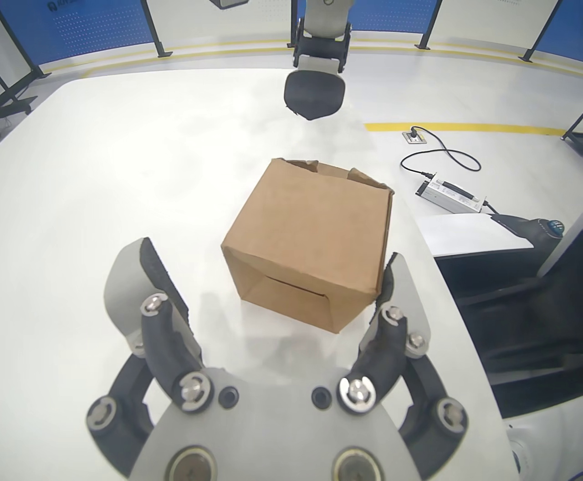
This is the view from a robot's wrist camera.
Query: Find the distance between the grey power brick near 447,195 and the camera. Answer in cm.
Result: Estimated at 96.6 cm.
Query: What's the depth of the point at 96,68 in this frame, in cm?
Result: Somewhere near 219.0 cm.
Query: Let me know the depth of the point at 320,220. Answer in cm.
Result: Around 11.6 cm.
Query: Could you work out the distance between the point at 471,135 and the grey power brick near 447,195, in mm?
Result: Roughly 797 mm in a straight line.
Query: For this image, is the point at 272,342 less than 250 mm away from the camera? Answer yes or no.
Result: yes
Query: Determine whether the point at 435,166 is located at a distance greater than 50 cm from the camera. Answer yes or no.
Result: yes
